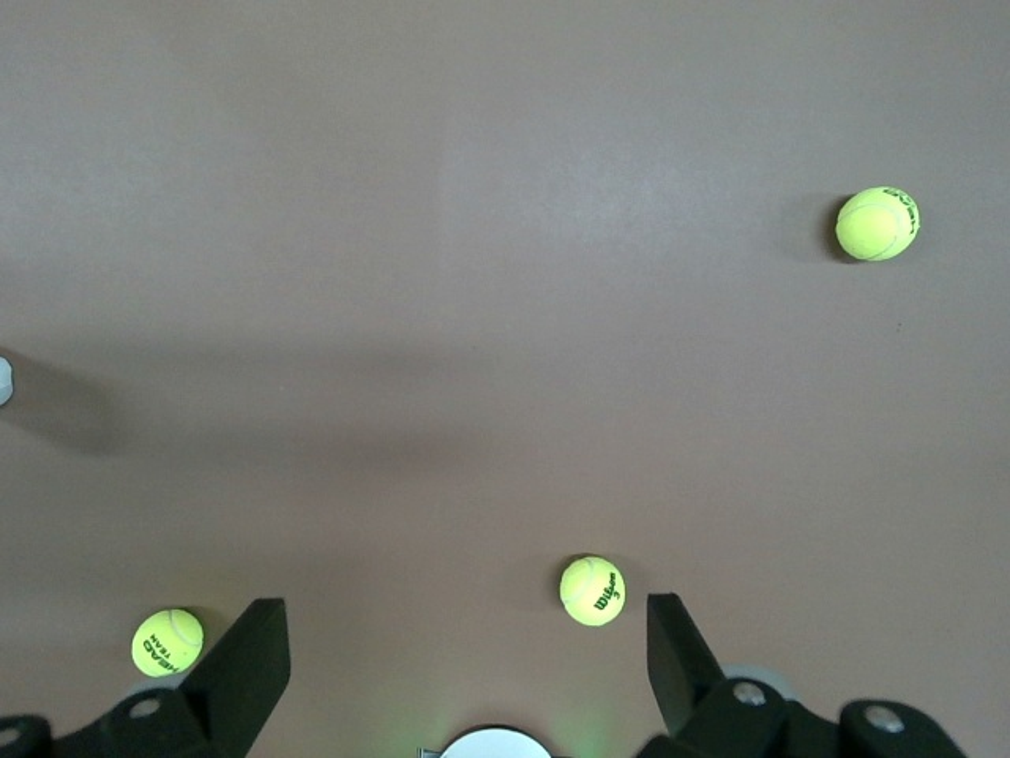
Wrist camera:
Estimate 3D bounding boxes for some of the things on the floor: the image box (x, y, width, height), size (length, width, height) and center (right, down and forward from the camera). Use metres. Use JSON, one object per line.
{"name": "yellow tennis ball", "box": [836, 186, 84, 75], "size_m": [0.063, 0.058, 0.054], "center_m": [0.342, -0.145, 0.568]}
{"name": "yellow tennis ball", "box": [560, 556, 65, 71], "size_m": [0.063, 0.060, 0.055], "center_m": [0.090, 0.218, 0.645]}

